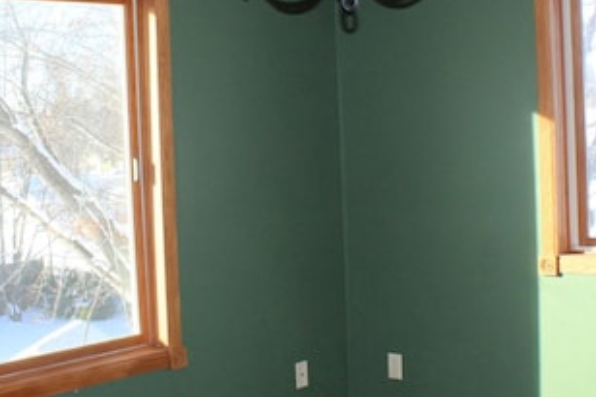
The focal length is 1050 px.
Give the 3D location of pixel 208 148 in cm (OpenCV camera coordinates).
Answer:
(-37, -21, 434)

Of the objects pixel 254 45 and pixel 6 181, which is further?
pixel 254 45

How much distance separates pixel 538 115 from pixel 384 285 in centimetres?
111

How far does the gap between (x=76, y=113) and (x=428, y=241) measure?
1651mm

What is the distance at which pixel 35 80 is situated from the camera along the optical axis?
12.7 ft

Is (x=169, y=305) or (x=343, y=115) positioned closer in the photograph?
(x=169, y=305)

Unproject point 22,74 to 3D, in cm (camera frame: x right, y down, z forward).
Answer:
(-102, -46, 384)

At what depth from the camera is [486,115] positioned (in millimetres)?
4419

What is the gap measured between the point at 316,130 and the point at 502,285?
3.59ft

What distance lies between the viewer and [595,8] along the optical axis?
13.8 feet

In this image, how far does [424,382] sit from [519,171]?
1.07 m

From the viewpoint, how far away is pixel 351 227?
4.94 m

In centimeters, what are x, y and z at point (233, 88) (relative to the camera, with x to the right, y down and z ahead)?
(-28, -47, 444)

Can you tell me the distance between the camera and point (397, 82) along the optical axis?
4.71 metres

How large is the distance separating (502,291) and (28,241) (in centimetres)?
195

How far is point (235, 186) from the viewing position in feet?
14.6

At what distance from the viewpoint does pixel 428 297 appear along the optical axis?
4.68 m

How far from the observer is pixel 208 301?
4346mm

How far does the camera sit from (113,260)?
4.14 m

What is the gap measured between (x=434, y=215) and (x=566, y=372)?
2.83 ft

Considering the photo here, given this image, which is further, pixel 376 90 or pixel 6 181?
pixel 376 90
